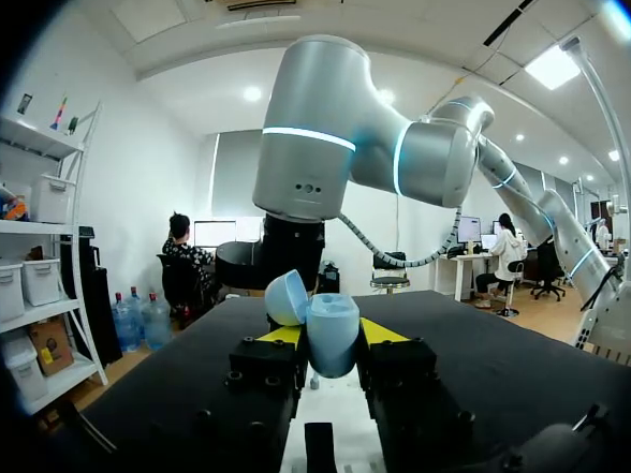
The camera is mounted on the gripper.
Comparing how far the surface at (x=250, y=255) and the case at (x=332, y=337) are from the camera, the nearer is the case at (x=332, y=337).
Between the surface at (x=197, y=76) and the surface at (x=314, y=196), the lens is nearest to the surface at (x=314, y=196).
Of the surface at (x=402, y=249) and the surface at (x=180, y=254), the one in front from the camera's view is the surface at (x=180, y=254).
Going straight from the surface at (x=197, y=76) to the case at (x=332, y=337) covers 2.42 metres.
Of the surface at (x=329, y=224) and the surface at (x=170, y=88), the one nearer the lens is the surface at (x=170, y=88).
